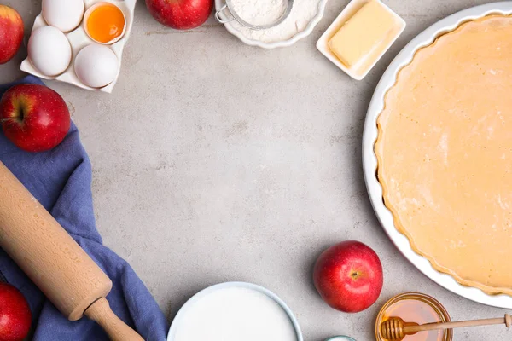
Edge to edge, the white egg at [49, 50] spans 4.5 cm.
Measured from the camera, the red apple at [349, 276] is 85.8 cm away.
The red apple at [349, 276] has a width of 7.4 cm.
